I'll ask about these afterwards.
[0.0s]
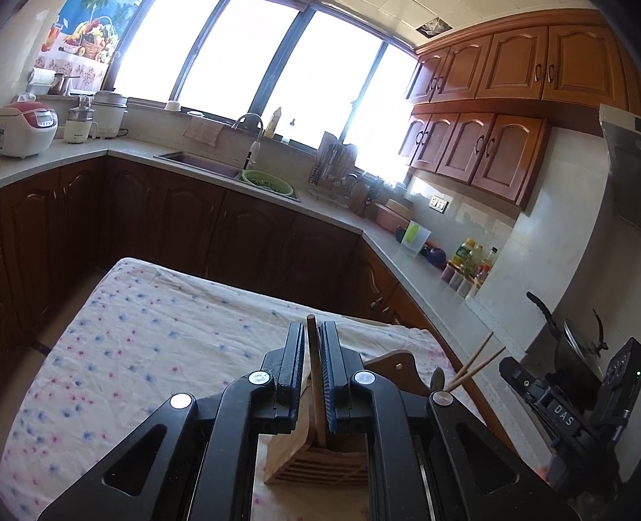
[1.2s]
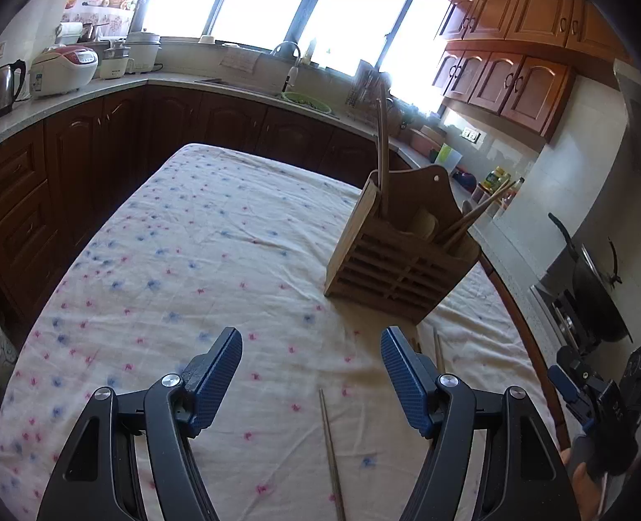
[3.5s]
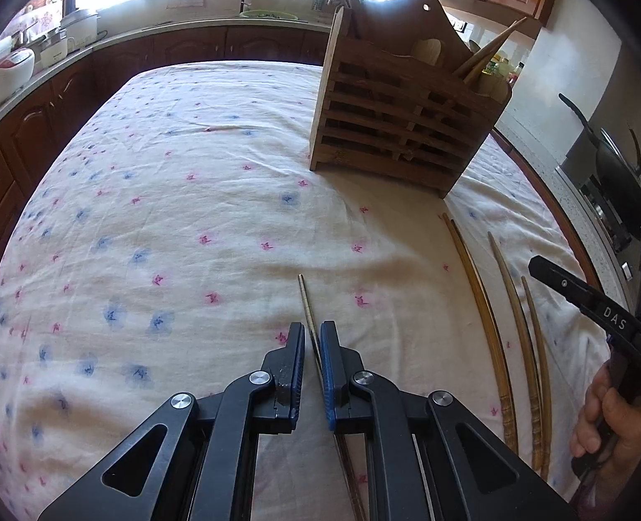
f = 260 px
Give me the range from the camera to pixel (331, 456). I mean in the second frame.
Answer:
16.4 centimetres
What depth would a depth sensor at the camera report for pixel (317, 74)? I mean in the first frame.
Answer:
152.6 centimetres
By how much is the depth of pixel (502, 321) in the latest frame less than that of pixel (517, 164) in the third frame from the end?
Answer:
59.2 centimetres
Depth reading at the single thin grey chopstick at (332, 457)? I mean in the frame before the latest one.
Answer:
16.3 centimetres
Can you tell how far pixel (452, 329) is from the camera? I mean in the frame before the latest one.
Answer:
34.7 centimetres
